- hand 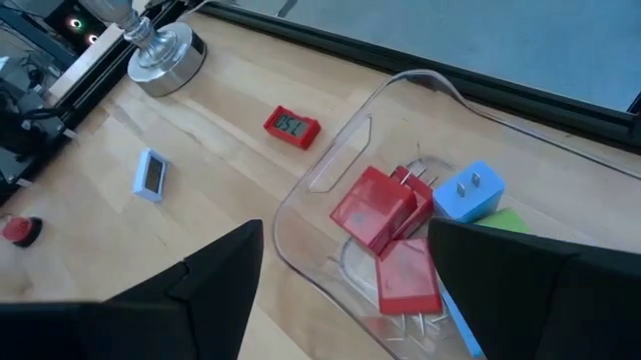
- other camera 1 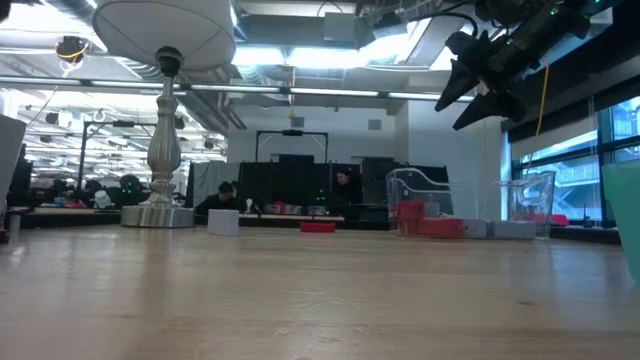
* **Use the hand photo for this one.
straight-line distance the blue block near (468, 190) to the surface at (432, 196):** 0.025 m
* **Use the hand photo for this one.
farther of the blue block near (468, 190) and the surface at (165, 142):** The surface at (165, 142)
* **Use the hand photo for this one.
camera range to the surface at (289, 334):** 0.292 m
